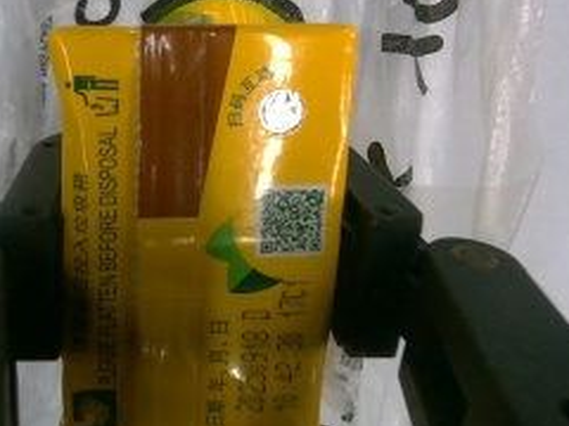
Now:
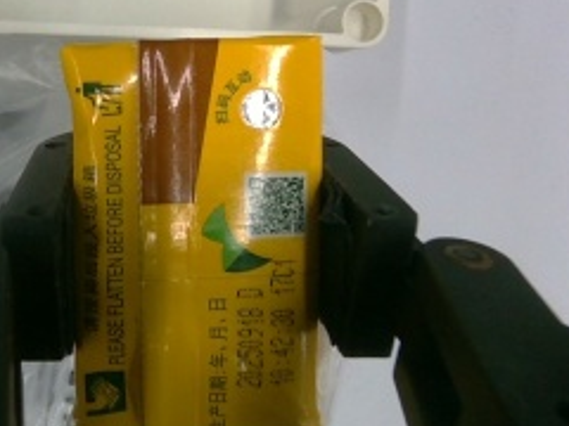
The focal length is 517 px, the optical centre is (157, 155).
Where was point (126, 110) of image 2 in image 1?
moved
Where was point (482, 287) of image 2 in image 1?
on the gripper
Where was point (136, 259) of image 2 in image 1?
moved
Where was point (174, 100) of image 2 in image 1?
moved
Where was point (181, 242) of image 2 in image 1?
moved
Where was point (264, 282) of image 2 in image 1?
moved
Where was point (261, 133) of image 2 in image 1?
moved
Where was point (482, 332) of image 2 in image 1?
on the gripper
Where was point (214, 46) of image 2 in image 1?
moved
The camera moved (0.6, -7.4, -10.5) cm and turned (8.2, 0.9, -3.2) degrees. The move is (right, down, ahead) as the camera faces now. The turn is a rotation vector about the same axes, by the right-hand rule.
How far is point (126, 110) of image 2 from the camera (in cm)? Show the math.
Same point in image 1: it moved, so can't triangulate
Estimated depth ≈ 8.1 cm
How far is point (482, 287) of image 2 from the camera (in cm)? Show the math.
Same point in image 1: it moves with the camera, so can't triangulate
Estimated depth ≈ 6.2 cm
